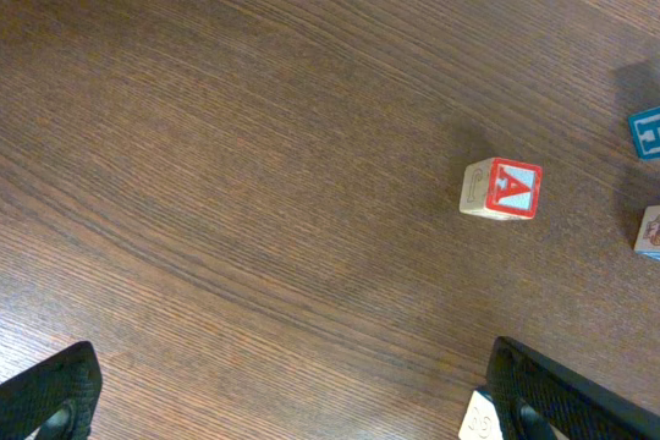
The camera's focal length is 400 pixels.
Which vertical way does the arm shift, in its camera's picture, to aim straight at the top block located at (x=655, y=124)?
=> Camera frame says up.
How far is the top block located at (x=655, y=124) beyond where the jaws currently end, along the gripper axis?
=> Roughly 6.8 inches ahead of the tips.
How far left/right must the TCP travel to sit in line with the top block located at (x=655, y=124)?
=> Should be 8.7 inches right.
